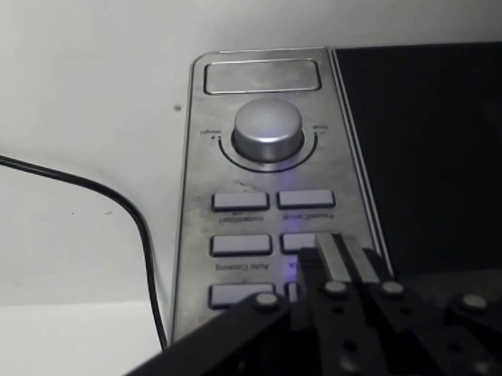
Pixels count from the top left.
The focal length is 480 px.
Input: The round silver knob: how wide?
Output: About 1.2 in.
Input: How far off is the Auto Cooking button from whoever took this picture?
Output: About 7.2 in.
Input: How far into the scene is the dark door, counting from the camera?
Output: About 8.3 in.
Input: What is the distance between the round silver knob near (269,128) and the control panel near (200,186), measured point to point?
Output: About 1.6 in.
